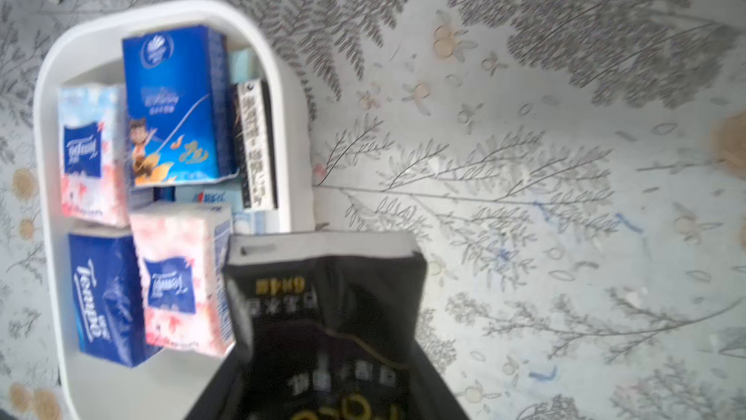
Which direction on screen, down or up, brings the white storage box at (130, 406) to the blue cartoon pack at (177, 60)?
up
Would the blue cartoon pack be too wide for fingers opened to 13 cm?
nope
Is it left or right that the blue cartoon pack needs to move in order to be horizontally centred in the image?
right
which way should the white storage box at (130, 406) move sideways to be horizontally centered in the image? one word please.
right
